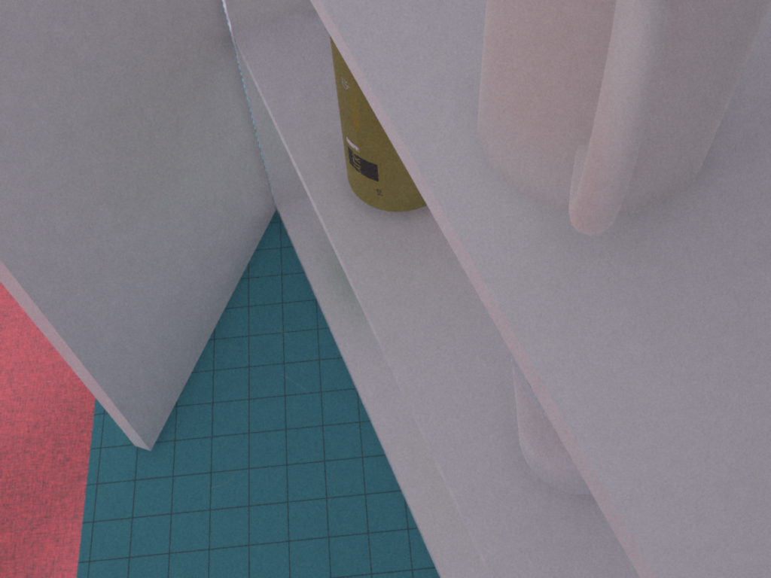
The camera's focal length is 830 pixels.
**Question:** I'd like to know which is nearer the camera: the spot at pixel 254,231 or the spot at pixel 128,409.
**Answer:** spot at pixel 128,409

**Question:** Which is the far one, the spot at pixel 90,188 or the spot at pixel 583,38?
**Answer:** spot at pixel 90,188

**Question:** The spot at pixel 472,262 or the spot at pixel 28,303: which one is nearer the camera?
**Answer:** spot at pixel 472,262

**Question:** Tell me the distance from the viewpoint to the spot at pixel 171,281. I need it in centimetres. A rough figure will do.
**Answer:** 60

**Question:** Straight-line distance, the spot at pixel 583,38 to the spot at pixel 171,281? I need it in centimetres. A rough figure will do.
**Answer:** 46

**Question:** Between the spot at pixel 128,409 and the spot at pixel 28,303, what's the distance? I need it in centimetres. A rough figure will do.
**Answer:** 15

